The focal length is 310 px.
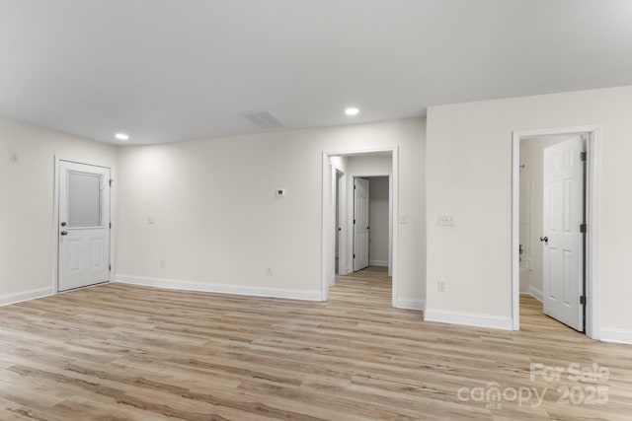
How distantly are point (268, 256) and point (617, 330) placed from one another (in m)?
4.16

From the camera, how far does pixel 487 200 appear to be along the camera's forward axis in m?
3.53

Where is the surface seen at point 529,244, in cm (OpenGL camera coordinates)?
(345, -54, -505)

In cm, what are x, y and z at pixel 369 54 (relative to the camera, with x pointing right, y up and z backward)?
(44, 128, -257)

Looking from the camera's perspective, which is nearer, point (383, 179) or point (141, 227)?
point (141, 227)

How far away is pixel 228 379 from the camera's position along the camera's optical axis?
2342 mm

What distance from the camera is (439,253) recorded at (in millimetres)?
3703

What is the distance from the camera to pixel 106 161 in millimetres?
5684

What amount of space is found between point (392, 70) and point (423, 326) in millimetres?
2709

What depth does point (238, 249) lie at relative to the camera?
5.05 meters

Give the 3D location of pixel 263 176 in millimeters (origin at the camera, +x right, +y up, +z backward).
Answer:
(-834, 530, -4934)

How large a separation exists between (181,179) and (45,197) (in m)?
1.92

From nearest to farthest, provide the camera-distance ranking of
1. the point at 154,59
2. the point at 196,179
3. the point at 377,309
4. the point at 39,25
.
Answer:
the point at 39,25 → the point at 154,59 → the point at 377,309 → the point at 196,179

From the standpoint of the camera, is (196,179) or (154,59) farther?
(196,179)

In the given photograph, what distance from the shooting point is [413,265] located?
416 cm

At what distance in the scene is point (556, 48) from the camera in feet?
8.04

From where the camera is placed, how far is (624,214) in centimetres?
310

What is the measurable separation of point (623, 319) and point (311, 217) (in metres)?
3.61

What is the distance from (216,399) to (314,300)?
103 inches

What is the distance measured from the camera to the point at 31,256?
4566 millimetres

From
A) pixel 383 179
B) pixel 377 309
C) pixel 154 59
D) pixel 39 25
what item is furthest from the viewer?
pixel 383 179

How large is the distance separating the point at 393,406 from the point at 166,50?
310cm

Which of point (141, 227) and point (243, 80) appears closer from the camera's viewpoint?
point (243, 80)
